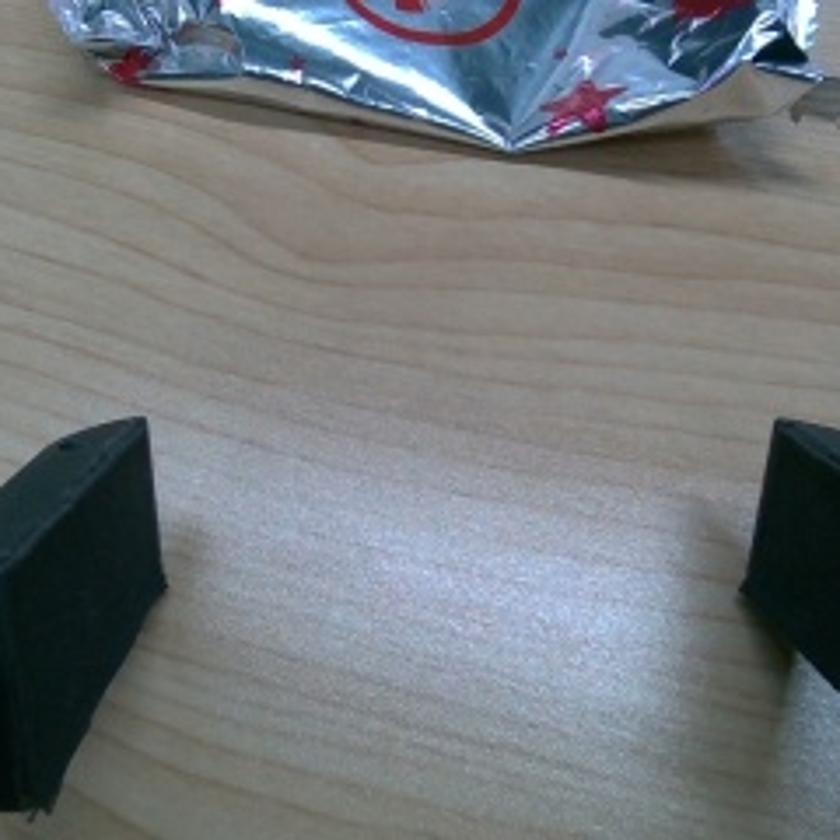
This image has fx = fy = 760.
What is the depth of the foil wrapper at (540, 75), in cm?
13.5
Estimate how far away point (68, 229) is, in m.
0.132
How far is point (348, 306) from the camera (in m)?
0.124
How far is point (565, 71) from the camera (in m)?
0.136
